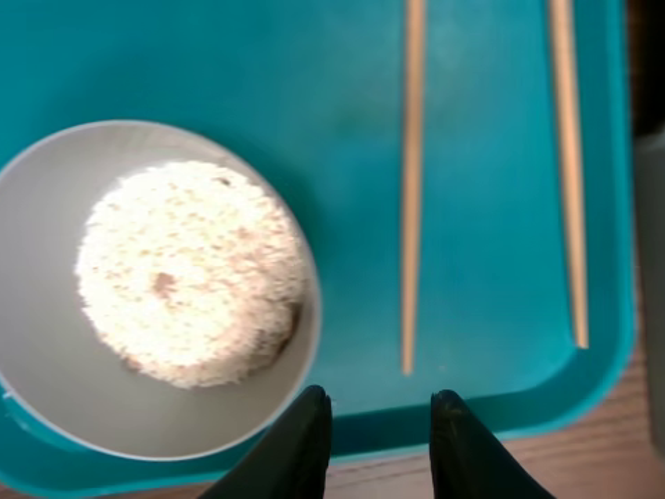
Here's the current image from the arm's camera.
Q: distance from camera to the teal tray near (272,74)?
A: 18.1 centimeters
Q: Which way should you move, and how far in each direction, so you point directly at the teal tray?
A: Left 4.4 centimeters / up 5.6 centimeters
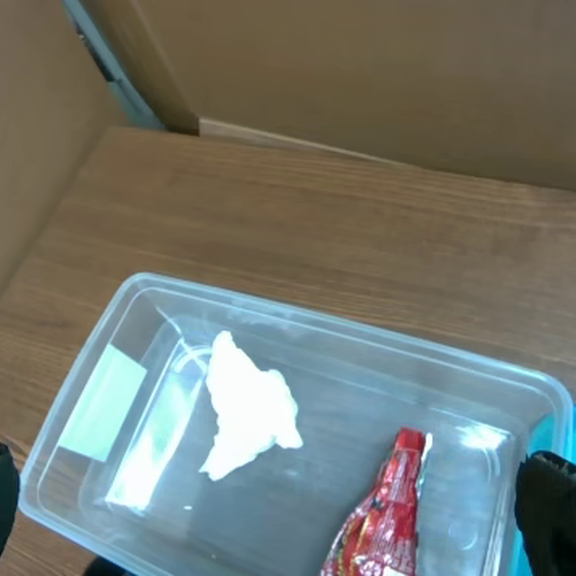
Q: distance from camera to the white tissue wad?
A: 39.3 centimeters
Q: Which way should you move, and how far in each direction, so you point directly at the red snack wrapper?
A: Right 6.9 centimeters / down 23.5 centimeters
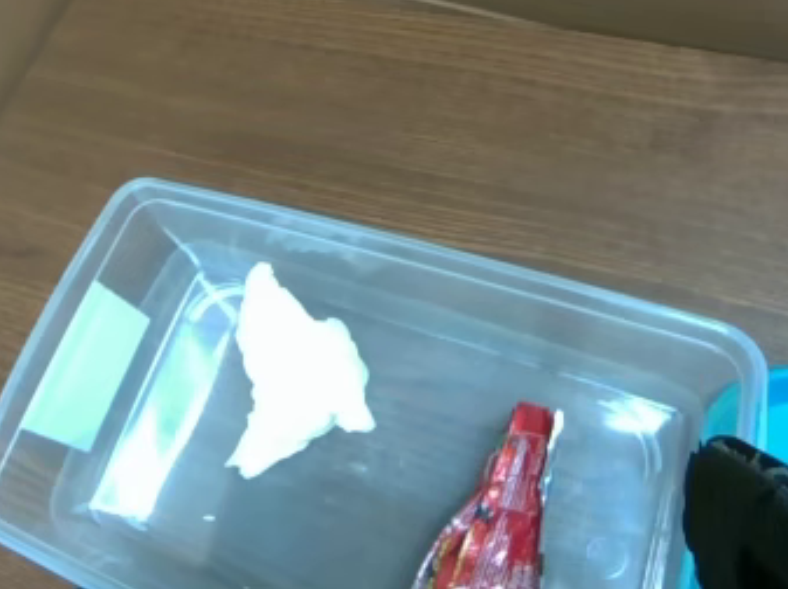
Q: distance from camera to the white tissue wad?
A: 39.3 centimeters
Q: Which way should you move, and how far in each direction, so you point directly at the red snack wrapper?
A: Right 6.9 centimeters / down 23.5 centimeters
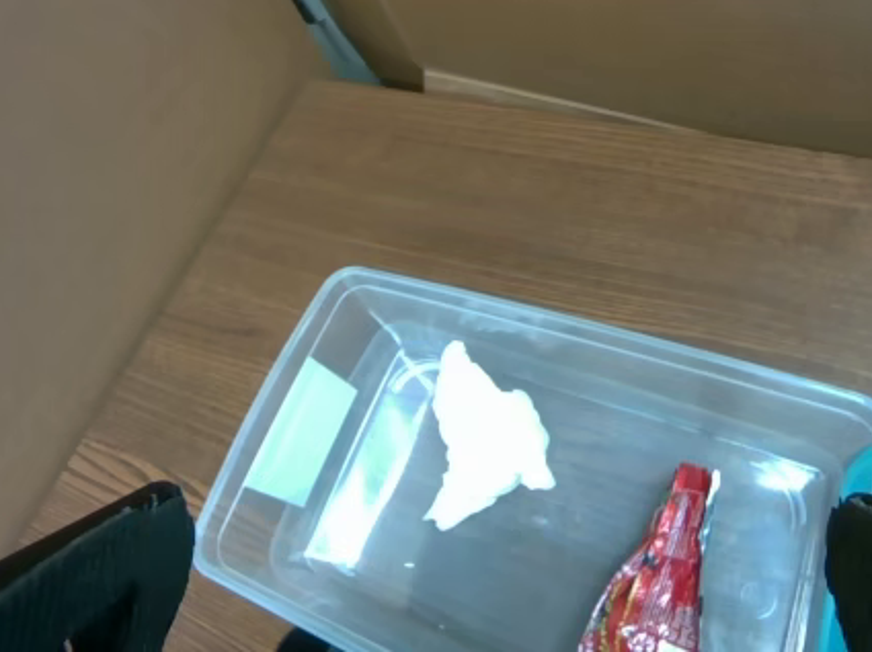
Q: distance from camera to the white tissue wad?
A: 39.3 centimeters
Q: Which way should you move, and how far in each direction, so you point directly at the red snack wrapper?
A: Right 7.2 centimeters / down 23.0 centimeters
